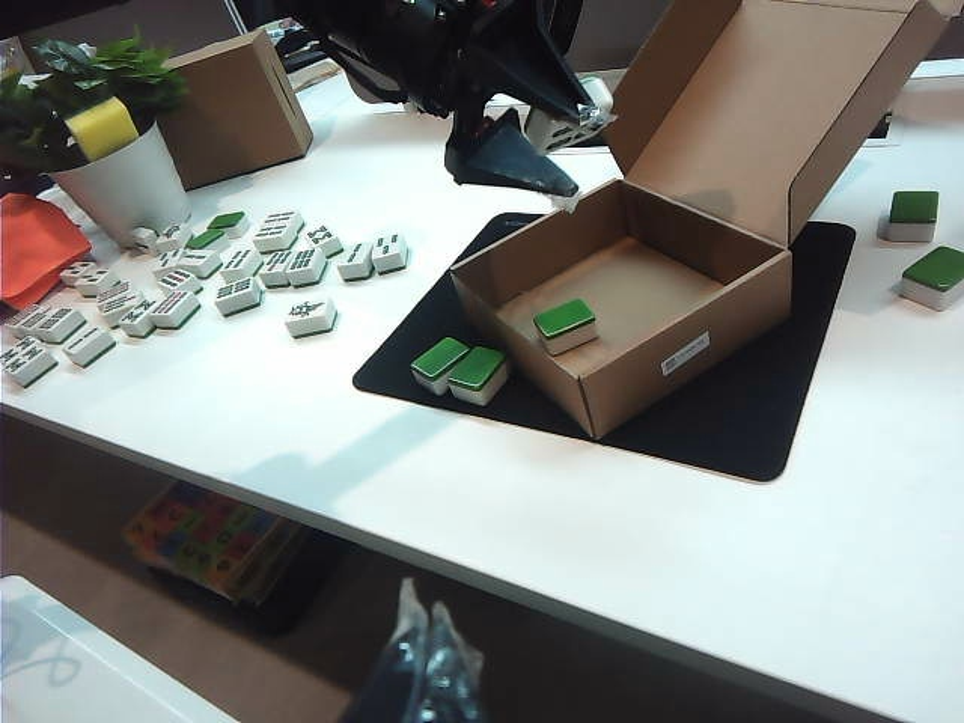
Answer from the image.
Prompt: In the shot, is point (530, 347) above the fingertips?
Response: yes

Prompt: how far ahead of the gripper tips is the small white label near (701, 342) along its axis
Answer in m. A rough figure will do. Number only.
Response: 0.36

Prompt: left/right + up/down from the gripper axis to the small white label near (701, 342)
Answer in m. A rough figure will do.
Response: right: 0.15, down: 0.16

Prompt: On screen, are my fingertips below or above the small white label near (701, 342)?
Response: below

